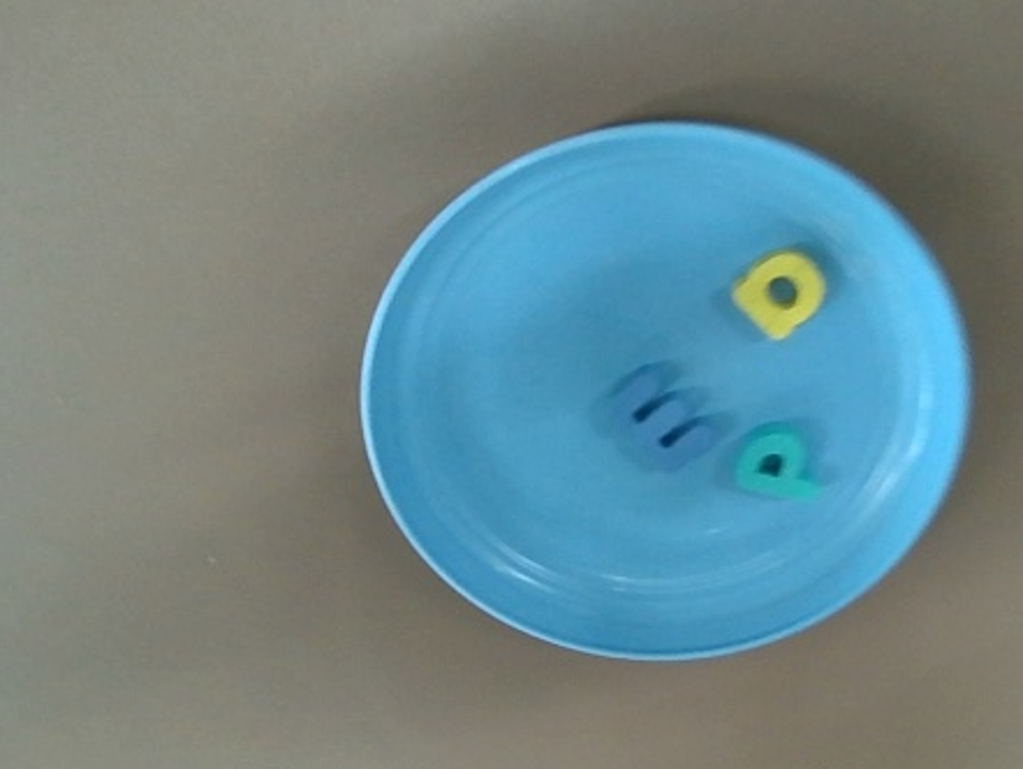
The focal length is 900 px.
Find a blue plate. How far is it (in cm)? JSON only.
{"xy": [575, 281], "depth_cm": 28.8}
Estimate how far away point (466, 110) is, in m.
0.267
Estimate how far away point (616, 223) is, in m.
0.278
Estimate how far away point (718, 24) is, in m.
0.254
